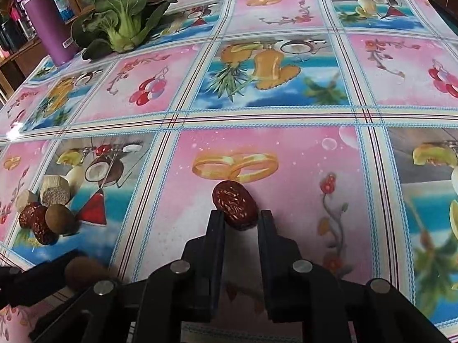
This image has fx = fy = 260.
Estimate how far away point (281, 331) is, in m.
0.091
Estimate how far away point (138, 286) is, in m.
0.071
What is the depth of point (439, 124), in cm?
14.4
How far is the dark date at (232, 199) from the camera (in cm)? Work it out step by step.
Physical span ≈ 2.9 cm
Endpoints: (220, 182), (251, 226)
Span in the image = √((251 - 220)² + (226 - 182)²) = 54 px
Depth = focal length · physical span / span in the image = 260 · 2.9 / 54 = 14.0 cm
